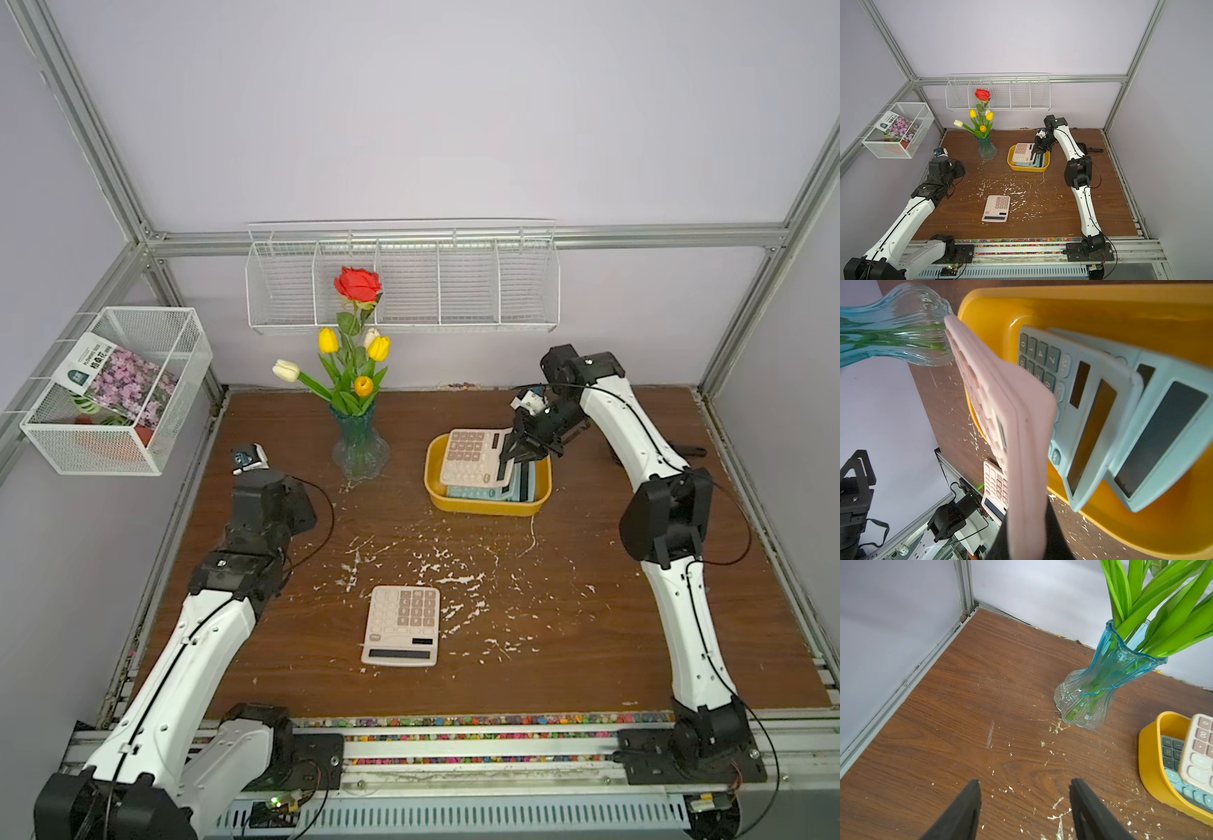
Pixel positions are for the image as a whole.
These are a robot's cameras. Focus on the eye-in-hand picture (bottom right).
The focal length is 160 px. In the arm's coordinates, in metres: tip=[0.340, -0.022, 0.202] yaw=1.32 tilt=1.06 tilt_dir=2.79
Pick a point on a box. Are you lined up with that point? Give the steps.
Box: at (1149, 754)
Going straight down, the gripper lands at: (1002, 800)
Offset right in the picture ≈ 0.264 m
Offset up in the picture ≈ 0.067 m
Picture right, in the arm's axes = (cos(yaw), sin(yaw)) = (cos(1.32), sin(1.32)) = (0.248, 0.969)
Picture up, in the arm's axes = (-sin(yaw), cos(yaw)) = (-0.969, 0.248)
Move = offset right × picture right + offset up × picture up = 0.264 × (0.248, 0.969) + 0.067 × (-0.969, 0.248) = (0.001, 0.272) m
Goal = tip + move = (0.340, -0.022) + (0.001, 0.272) = (0.341, 0.250) m
Length of the move = √(0.001² + 0.272²) = 0.272 m
Lined up (within 0.02 m)? 0.272 ≥ 0.02, so no
